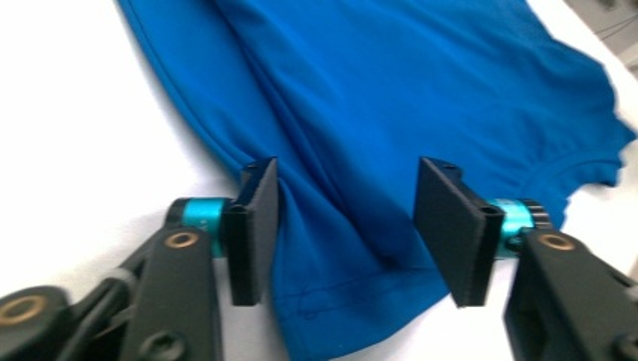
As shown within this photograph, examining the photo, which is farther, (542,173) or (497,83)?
(497,83)

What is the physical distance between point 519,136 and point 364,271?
5.97 inches

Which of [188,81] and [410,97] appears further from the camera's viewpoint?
[410,97]

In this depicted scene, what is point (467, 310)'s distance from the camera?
0.407 feet

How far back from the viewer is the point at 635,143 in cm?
27.0

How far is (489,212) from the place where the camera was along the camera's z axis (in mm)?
75

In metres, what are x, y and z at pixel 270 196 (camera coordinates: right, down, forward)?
(-0.013, 0.004, 0.085)

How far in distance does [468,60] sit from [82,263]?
0.22 metres

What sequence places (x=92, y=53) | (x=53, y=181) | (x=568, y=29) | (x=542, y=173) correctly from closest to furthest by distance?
(x=53, y=181) < (x=92, y=53) < (x=542, y=173) < (x=568, y=29)

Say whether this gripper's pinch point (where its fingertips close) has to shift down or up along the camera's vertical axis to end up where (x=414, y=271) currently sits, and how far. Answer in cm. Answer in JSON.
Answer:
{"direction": "down", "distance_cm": 2.7}

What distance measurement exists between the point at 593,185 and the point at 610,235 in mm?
36

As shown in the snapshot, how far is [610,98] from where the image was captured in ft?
0.79

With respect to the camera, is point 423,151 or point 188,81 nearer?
point 188,81

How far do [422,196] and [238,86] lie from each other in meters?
0.07

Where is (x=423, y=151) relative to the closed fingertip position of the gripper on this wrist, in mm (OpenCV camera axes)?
(40, -16, 43)

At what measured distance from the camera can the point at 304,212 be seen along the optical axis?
0.320 ft

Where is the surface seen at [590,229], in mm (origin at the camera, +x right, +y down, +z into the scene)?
(158, 28, 189)

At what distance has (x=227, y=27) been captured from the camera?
0.405 feet

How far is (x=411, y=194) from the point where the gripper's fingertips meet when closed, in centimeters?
3.0

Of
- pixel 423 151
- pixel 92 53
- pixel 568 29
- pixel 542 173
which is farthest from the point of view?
pixel 568 29

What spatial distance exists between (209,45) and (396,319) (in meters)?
0.11

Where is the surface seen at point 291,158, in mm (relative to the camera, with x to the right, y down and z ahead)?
(-9, -7, 105)

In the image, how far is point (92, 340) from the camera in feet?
0.17

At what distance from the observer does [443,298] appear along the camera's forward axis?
0.11m

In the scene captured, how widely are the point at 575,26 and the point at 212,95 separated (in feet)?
1.51

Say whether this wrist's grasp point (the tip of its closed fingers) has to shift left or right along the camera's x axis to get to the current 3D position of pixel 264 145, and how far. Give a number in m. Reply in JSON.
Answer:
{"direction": "left", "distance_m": 0.027}

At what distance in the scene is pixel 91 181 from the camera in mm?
91
